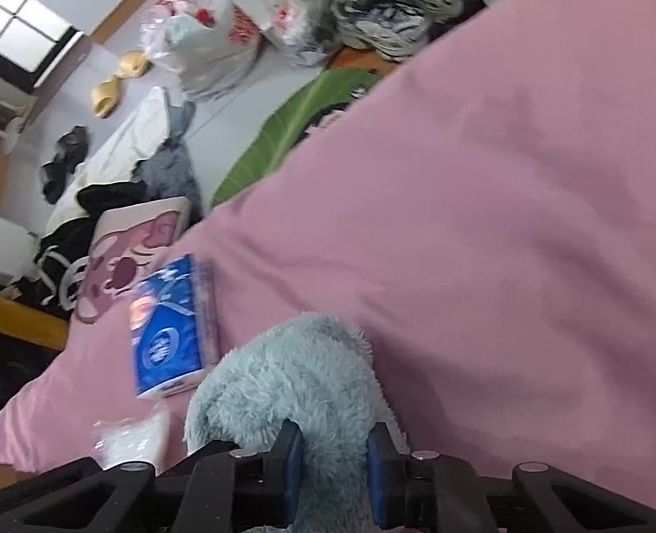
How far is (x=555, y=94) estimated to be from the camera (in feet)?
0.610

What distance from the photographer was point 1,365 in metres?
1.102

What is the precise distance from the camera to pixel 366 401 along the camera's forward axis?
0.435 ft

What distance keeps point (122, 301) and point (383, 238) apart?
0.656ft

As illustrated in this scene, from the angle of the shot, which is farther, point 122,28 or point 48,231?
point 122,28

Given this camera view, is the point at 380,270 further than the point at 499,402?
Yes

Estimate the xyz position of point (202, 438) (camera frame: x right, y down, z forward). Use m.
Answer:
(-0.038, 0.052, 0.144)

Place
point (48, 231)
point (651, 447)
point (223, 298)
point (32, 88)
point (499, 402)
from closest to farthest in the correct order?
point (651, 447) → point (499, 402) → point (223, 298) → point (48, 231) → point (32, 88)

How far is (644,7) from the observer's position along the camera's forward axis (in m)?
0.172

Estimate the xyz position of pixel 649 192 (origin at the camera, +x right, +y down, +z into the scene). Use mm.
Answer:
(113, -29, 151)

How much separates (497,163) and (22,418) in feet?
1.305

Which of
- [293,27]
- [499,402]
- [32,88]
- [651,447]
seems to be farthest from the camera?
[32,88]

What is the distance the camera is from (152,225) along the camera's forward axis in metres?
0.994

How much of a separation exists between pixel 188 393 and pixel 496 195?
0.176 m

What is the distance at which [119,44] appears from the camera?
6.124 ft

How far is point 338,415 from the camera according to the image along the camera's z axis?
13.0 cm

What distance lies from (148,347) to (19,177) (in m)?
2.282

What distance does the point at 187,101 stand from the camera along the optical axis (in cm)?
124.6

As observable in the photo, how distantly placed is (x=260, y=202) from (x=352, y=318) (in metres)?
0.097

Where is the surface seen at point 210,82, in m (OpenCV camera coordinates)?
(-0.280, -0.445, 1.136)

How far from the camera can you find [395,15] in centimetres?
81.9

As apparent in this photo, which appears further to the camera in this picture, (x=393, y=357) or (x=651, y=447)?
(x=393, y=357)

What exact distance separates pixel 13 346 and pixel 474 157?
4.124 ft
